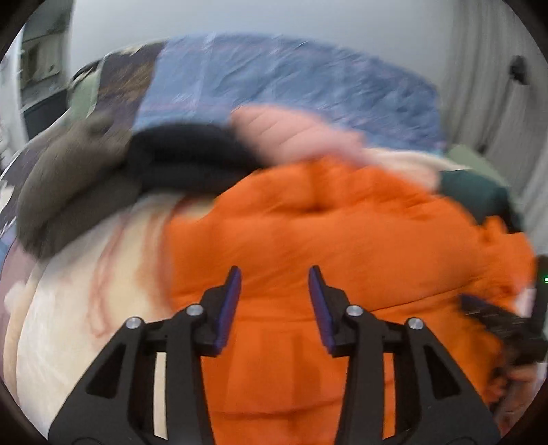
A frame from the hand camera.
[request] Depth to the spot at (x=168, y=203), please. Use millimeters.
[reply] The spot at (x=168, y=203) sits about 288 mm away.
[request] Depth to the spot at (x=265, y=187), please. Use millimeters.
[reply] The spot at (x=265, y=187) sits about 221 mm away.
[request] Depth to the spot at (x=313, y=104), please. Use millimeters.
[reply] The spot at (x=313, y=104) sits about 799 mm away.
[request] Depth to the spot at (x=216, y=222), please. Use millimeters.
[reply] The spot at (x=216, y=222) sits about 177 mm away.
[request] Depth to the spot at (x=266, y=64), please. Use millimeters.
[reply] The spot at (x=266, y=64) sits about 752 mm away.
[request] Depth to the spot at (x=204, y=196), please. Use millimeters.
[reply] The spot at (x=204, y=196) sits about 282 mm away.
